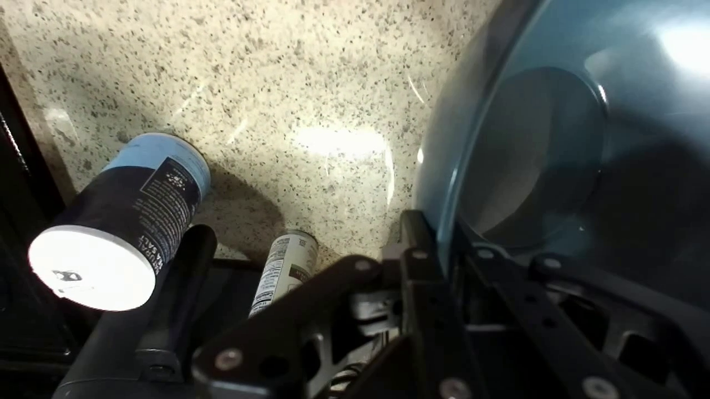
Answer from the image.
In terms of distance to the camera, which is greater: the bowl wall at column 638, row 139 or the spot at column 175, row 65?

spot at column 175, row 65

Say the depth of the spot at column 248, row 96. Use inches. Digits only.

14.4

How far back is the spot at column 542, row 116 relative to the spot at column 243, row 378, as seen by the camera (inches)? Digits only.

5.1

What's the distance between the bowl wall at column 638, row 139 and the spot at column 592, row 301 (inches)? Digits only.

6.2

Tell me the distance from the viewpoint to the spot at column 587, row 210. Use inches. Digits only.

9.5

